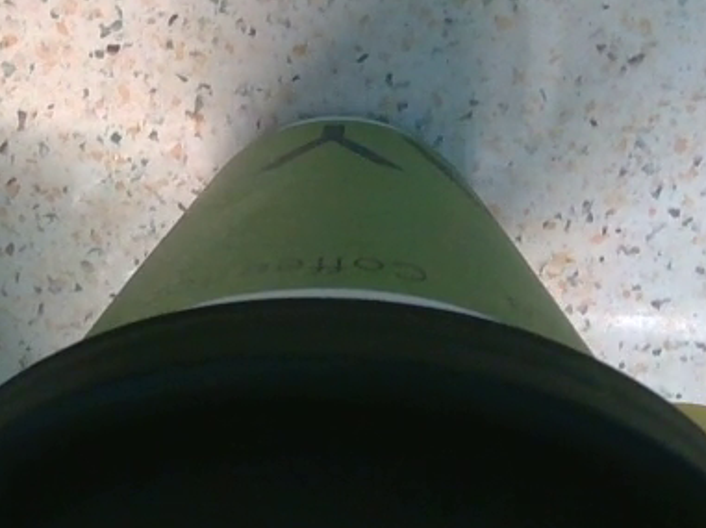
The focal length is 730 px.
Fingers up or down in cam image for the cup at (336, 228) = up
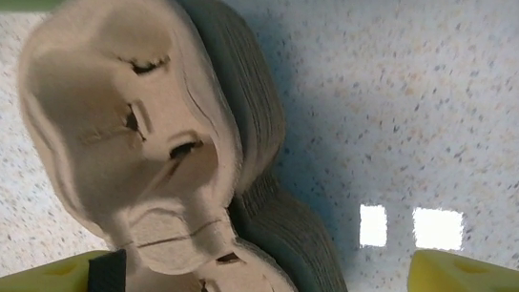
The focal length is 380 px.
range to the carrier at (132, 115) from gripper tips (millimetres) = 135
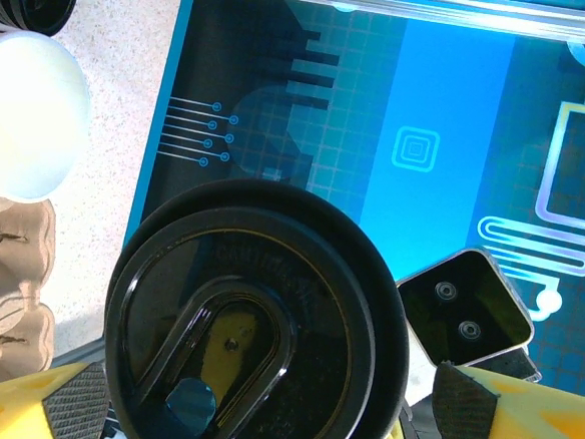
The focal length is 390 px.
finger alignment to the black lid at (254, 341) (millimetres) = left: 4 and up: 6
